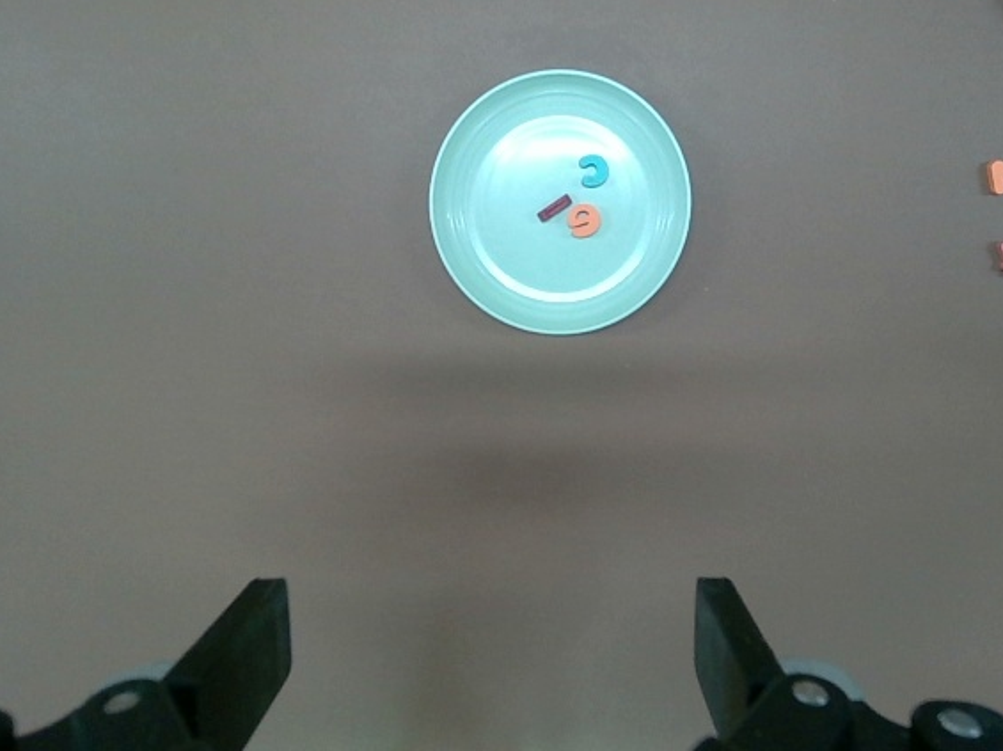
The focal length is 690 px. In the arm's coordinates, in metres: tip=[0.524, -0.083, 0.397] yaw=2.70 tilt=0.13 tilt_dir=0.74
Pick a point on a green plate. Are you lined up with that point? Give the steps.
Green plate: at (499, 263)
Where the gripper would land: (548, 310)
Offset right in the picture ≈ -0.039 m
Offset up in the picture ≈ 0.037 m
Picture right, in the arm's axes = (cos(yaw), sin(yaw)) = (cos(2.70), sin(2.70)) = (-0.904, 0.427)
Picture up, in the arm's axes = (-sin(yaw), cos(yaw)) = (-0.427, -0.904)
Move = offset right × picture right + offset up × picture up = -0.039 × (-0.904, 0.427) + 0.037 × (-0.427, -0.904) = (0.019, -0.050) m
Target = tip + move = (0.524, -0.083) + (0.019, -0.050) = (0.543, -0.133) m
Length of the move = √(0.019² + (-0.050)²) = 0.053 m
Lined up (within 0.02 m)? 0.053 ≥ 0.02, so no
